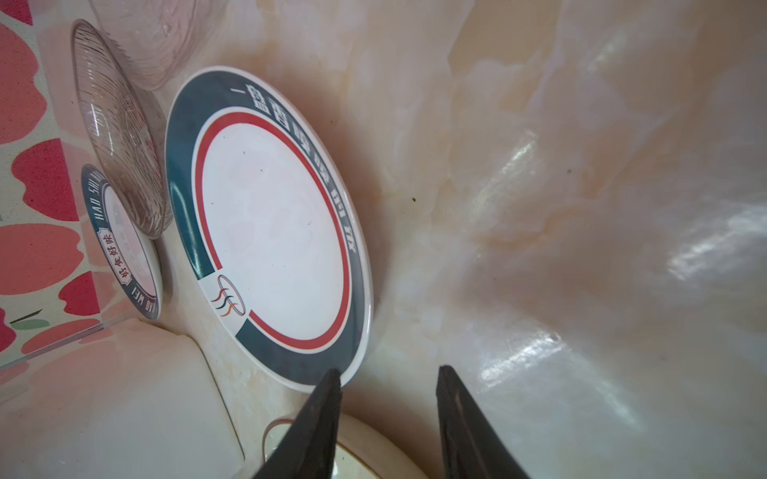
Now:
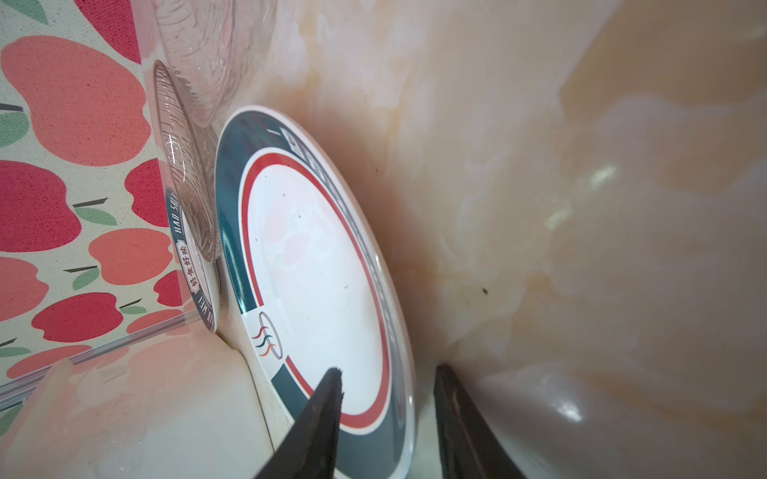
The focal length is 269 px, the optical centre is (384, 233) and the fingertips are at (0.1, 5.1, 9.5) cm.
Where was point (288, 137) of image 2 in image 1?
[253, 94]
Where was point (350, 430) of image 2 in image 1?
[312, 351]
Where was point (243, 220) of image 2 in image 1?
[196, 185]
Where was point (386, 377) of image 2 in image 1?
[347, 287]
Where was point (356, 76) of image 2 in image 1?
[312, 45]
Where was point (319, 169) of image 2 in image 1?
[284, 117]
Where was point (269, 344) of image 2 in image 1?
[230, 304]
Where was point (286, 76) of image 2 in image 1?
[242, 43]
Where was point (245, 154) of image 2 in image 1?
[202, 116]
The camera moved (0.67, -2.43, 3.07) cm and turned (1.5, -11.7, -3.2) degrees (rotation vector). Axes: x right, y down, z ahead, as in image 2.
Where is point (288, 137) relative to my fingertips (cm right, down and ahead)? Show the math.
Same point in image 1: (253, 94)
Lens distortion: small
With the camera's turn undone = (253, 94) rotated by (-1.5, 11.7, 3.2) degrees = (324, 107)
Parallax in x = 324 - 288 = 36 px
Pixels from centre = 324 - 384 = -60 px
Depth = (focal length · move right - pixels from centre · move ahead) / parallax = (269 · 0.67 - (-60) · 3.07) / 36 = (180.23 - (-184.2)) / 36 = 364.43 / 36 = 10.1 cm
Right of the camera ≈ -3.6 cm
Down from the camera ≈ -3.4 cm
Offset = (right, down, depth) - fingertips = (-3.6, -3.4, 10.1) - (0.1, 5.1, 9.5) = (-3.7, -8.5, 0.6) cm
Between the fingers? no
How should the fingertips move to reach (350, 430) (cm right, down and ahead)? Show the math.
Same point in image 1: (312, 351)
Lens distortion: small
With the camera's turn undone = (312, 351) rotated by (-1.5, 11.7, 3.2) degrees = (362, 353)
Parallax in y = 353 - 430 = -77 px
Pixels from centre = 353 - 233 = 120 px
Depth = (focal length · move down - pixels from centre · move ahead) / parallax = (269 · (-2.43) - 120 · 3.07) / (-77) = (-653.67 - 368.4) / (-77) = -1022.07 / (-77) = 13.3 cm
Right of the camera ≈ -1.7 cm
Down from the camera ≈ 9.2 cm
Offset = (right, down, depth) - fingertips = (-1.7, 9.2, 13.3) - (0.1, 5.1, 9.5) = (-1.8, 4.1, 3.8) cm
Between the fingers? no
